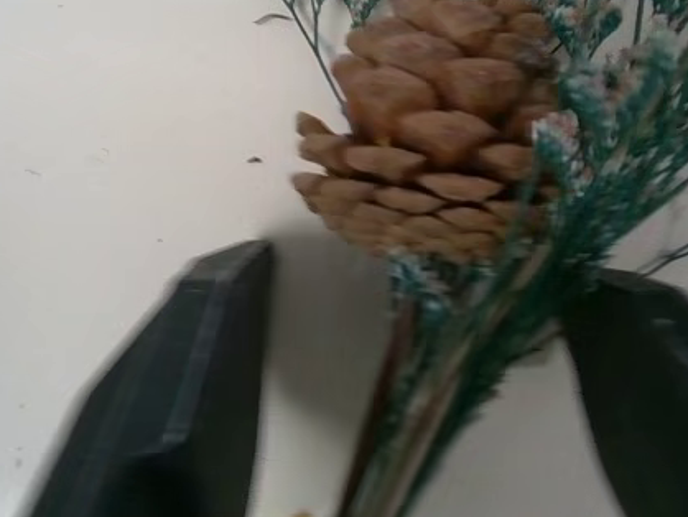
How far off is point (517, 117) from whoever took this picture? 85 millimetres
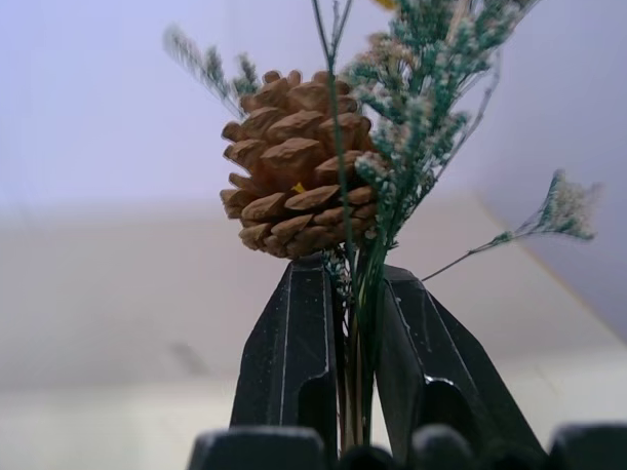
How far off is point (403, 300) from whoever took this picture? 75 millimetres
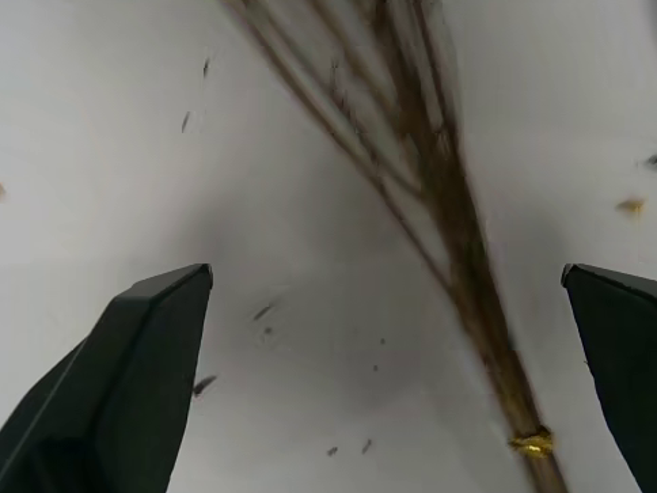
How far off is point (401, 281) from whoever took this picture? 124 millimetres
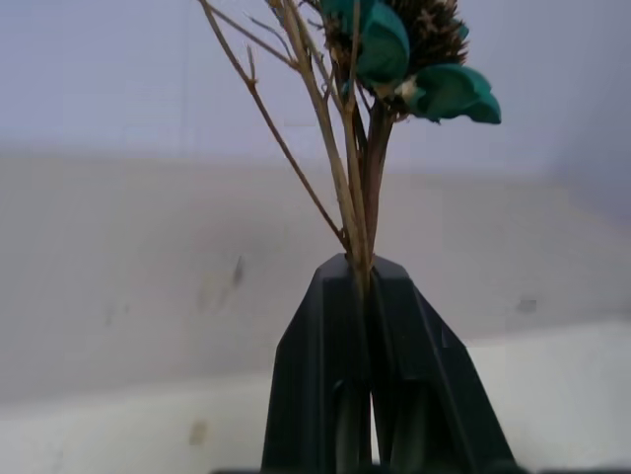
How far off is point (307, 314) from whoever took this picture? 73 millimetres
